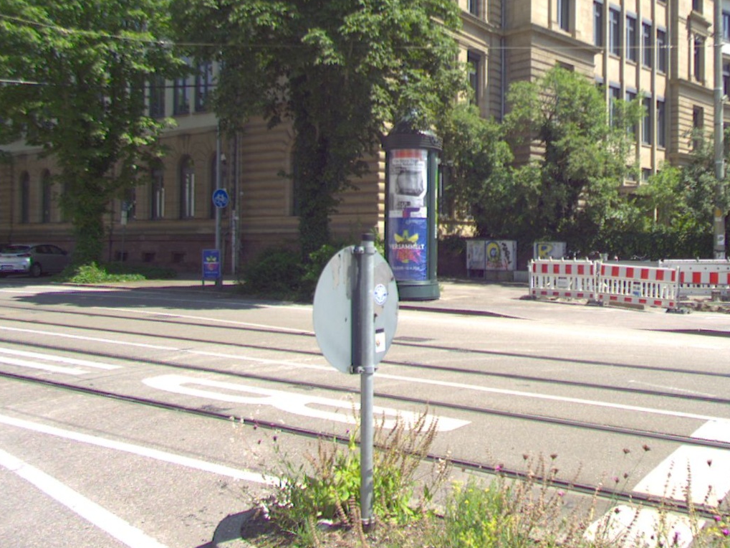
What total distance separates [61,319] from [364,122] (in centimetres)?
1017

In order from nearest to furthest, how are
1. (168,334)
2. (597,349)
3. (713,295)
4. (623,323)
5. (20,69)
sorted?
(597,349) < (168,334) < (623,323) < (713,295) < (20,69)

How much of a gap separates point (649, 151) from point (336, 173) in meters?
27.2

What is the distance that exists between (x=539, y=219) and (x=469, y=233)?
542cm

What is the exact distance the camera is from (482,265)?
26854 mm

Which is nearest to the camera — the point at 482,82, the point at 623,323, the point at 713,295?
the point at 623,323

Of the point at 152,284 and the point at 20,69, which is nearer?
the point at 20,69

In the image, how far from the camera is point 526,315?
16294 millimetres

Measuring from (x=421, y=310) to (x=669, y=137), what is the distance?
3111 cm

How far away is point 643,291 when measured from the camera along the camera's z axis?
19.8 metres

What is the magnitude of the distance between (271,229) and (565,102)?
12.9 metres

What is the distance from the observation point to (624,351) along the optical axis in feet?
33.5

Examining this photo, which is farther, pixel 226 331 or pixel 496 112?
pixel 496 112

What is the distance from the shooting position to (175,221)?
35044mm

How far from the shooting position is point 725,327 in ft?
42.3

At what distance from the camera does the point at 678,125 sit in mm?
41462

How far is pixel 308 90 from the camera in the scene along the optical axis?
65.1 ft

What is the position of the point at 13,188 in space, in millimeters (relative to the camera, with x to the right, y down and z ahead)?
(-20161, -4925, 44262)

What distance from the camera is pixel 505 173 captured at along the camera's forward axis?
2738 cm

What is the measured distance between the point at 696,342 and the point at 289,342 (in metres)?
6.72

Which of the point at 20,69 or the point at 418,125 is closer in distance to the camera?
the point at 418,125

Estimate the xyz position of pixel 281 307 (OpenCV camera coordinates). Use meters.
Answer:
(-2.14, 0.85, 19.48)

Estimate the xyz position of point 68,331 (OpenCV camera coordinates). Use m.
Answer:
(-5.17, 0.96, 13.51)
